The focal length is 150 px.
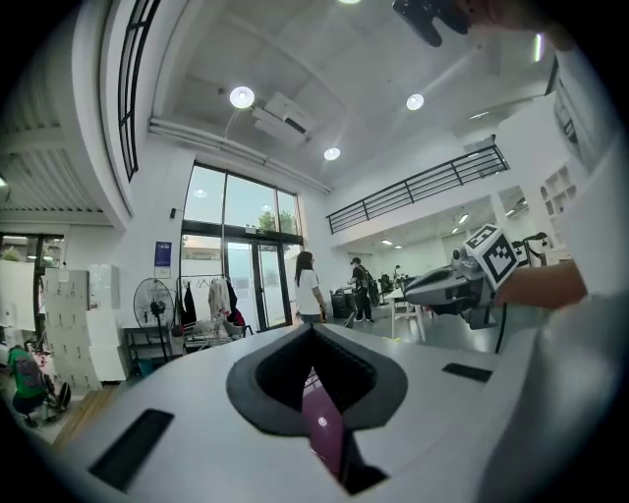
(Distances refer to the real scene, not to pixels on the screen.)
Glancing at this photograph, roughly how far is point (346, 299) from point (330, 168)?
4834mm

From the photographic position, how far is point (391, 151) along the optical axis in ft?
13.797

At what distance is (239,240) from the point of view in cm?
352.2

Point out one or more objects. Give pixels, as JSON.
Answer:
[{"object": "cooker", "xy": [324, 432]}]

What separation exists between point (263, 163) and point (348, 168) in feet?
10.829

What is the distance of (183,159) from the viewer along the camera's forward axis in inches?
100.90

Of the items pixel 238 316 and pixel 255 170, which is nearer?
pixel 238 316

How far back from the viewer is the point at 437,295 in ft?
0.577

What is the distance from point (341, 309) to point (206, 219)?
4.235 meters

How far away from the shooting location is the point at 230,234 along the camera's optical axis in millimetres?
3339

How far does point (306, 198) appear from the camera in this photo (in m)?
5.289

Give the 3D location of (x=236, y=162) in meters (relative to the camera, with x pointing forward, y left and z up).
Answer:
(3.478, 2.021, 2.462)

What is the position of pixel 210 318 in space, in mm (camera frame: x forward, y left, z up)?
(2399, 1900, -1285)

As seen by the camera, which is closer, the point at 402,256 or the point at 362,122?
the point at 362,122

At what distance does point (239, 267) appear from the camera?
3375 mm

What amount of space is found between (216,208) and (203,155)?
1.513m

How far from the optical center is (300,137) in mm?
3636

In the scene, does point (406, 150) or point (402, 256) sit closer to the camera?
point (406, 150)
